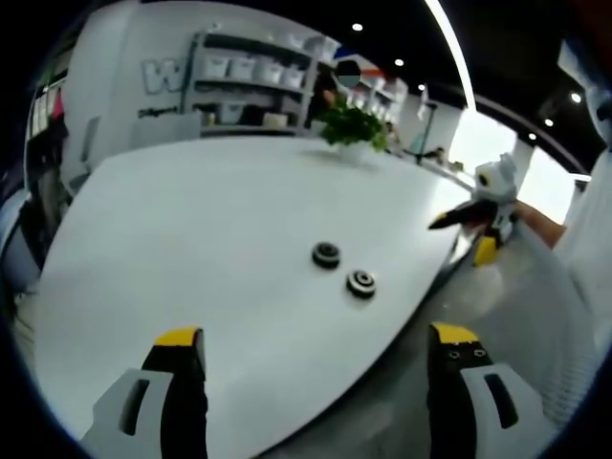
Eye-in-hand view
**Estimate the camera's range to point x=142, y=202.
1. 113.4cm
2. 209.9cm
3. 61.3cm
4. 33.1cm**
4. 33.1cm

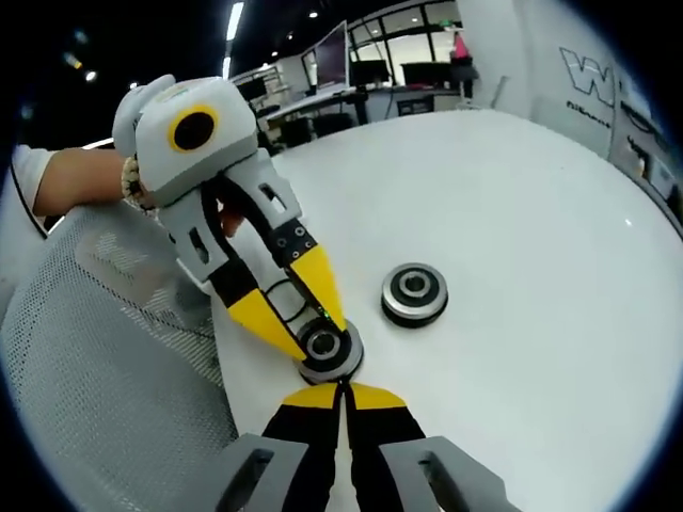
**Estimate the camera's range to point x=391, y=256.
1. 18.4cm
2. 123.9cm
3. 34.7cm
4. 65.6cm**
1. 18.4cm

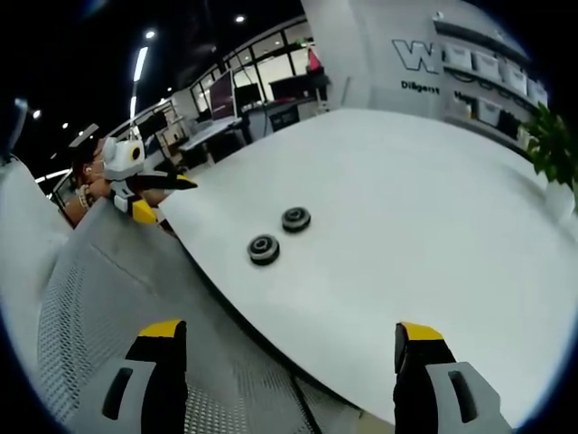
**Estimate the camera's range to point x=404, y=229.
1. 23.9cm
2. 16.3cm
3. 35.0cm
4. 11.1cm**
1. 23.9cm

